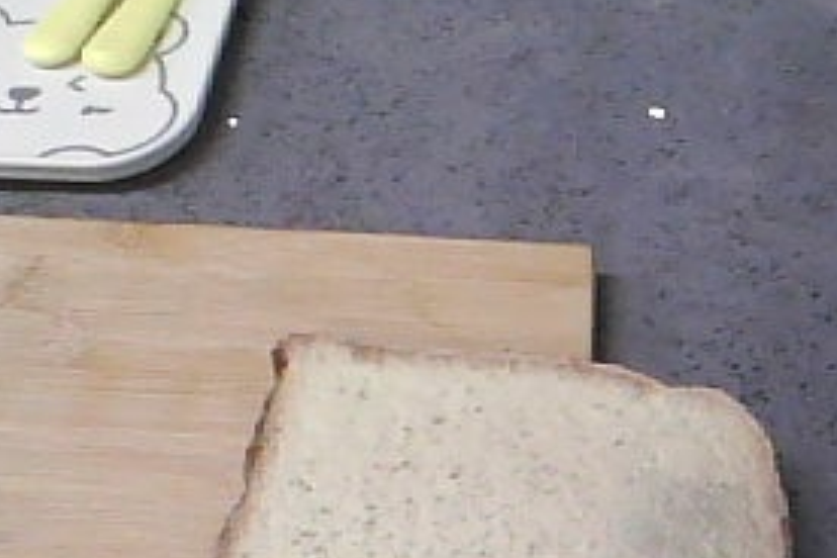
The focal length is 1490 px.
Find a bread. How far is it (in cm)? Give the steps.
Position in the image: (404, 471)
Edges: (224, 526), (785, 545)
Span in pixels = sqrt((785 - 224)^2 + (545 - 526)^2) = 561 px
Physical span: about 13.5 cm
Depth = focal length * physical span / span in pixels = 1490 * 13.5 / 561 = 35.9 cm
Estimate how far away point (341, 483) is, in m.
0.371
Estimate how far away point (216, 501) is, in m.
0.389
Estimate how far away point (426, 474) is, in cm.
37.3
